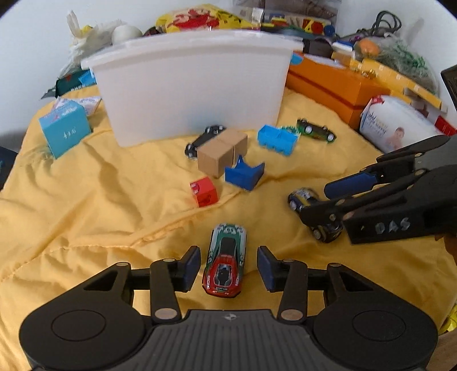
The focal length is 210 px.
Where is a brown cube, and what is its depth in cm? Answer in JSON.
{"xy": [214, 153], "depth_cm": 21.7}
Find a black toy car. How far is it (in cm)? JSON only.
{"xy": [213, 130], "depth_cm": 26.3}
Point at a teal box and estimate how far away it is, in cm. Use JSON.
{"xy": [64, 126], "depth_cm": 24.5}
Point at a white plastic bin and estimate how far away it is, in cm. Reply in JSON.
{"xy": [162, 86], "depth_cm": 21.3}
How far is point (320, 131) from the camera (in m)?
0.269
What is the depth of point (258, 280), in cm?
15.3
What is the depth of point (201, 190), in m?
0.194
